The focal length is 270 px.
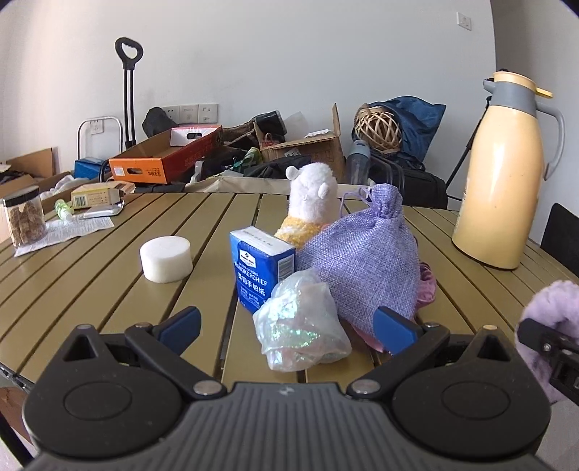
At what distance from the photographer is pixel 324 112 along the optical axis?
104.2cm

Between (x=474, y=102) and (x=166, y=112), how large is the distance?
58.43 inches

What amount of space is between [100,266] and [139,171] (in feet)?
1.45

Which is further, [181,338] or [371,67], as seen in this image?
[371,67]

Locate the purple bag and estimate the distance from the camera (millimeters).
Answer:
(362,261), 187 millimeters

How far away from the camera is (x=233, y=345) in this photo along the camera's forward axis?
0.20 metres

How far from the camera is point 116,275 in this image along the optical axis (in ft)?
0.90

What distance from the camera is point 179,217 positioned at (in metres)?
0.46

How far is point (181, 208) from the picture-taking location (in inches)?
19.77

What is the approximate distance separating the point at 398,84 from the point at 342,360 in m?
1.21

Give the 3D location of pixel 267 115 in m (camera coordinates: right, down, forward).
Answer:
(-0.076, -0.461, 0.907)

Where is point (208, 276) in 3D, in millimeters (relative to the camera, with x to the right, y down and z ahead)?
(-90, 38, 294)

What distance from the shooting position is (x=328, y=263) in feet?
0.64

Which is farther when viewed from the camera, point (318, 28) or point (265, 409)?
point (318, 28)

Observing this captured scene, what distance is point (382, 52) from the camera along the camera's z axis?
0.93 m

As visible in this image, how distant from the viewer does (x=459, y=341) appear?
0.08 m

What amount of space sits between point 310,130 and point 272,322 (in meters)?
1.05

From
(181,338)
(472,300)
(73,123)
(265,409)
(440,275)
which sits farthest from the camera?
(73,123)
